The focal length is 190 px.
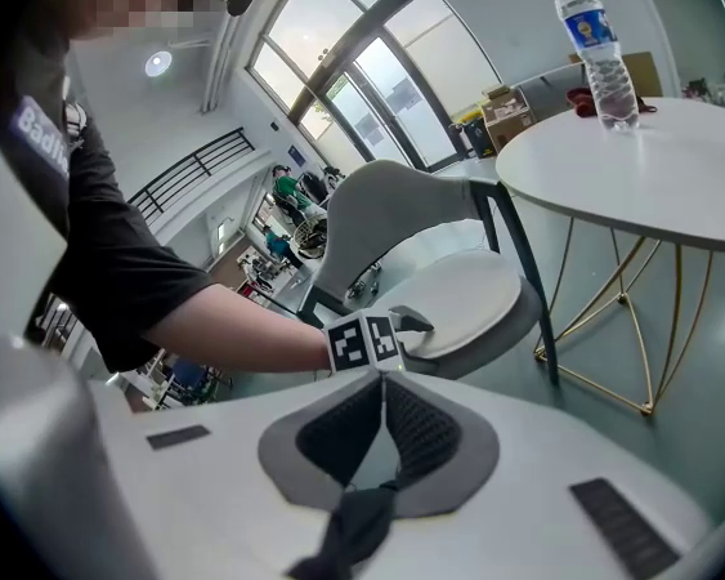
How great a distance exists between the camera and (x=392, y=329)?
25.2 cm

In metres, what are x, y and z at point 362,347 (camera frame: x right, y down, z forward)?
(0.000, 0.062, 0.205)

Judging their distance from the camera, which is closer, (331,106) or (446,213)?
(446,213)

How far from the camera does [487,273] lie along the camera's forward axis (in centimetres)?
36.5

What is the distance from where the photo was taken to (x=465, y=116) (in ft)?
5.74

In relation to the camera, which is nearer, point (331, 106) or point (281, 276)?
point (331, 106)

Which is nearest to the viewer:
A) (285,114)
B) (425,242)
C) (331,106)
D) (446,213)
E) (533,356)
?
(446,213)

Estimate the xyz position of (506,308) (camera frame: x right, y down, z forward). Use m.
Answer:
(0.248, 0.036, 0.284)

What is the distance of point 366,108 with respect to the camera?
247.9 centimetres

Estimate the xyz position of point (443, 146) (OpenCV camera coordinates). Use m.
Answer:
(1.247, -2.270, 2.434)

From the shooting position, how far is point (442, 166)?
2702mm

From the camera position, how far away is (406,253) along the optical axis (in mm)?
1631

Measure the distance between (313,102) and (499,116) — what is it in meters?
3.23

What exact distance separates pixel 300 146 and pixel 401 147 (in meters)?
2.05

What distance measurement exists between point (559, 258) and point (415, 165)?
3.02 meters

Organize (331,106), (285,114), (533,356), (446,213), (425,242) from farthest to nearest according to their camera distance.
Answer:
(285,114) > (331,106) > (425,242) > (533,356) > (446,213)

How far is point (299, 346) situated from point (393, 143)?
144.12 inches

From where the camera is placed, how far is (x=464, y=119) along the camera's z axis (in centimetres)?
177.7

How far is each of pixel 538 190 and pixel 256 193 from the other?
647.6cm

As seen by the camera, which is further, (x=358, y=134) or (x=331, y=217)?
(x=358, y=134)

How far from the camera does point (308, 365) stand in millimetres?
263

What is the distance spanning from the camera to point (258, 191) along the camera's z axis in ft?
16.22

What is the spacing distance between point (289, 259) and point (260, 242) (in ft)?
7.75
